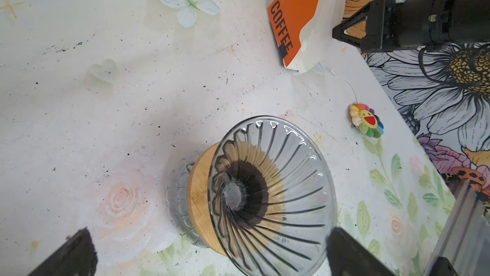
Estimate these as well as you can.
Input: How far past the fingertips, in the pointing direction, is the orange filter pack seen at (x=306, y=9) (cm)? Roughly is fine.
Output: 36
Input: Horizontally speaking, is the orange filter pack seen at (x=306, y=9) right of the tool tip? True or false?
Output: true
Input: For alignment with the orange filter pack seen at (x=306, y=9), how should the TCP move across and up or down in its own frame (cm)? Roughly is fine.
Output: right by 16 / up by 4
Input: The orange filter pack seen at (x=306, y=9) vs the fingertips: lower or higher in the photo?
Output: higher
